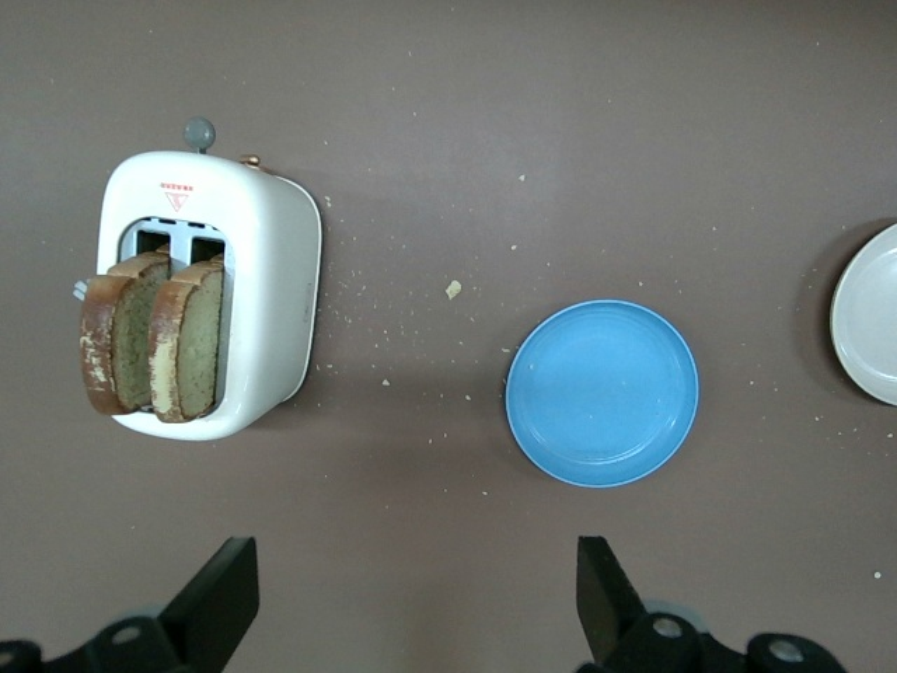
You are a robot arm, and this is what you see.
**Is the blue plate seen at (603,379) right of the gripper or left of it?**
Right.

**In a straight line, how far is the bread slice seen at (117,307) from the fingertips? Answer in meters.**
~0.282 meters.

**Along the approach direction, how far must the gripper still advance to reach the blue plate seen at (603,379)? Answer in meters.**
~0.408 meters.

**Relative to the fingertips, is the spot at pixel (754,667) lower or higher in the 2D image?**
Lower.

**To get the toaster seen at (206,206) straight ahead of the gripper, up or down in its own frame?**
Up.

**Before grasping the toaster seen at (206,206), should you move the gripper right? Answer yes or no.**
No.

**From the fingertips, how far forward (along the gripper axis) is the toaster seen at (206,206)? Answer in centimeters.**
~24.3 centimeters.

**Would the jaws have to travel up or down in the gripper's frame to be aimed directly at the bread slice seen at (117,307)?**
Up.

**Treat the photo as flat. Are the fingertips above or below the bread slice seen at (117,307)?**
Below.

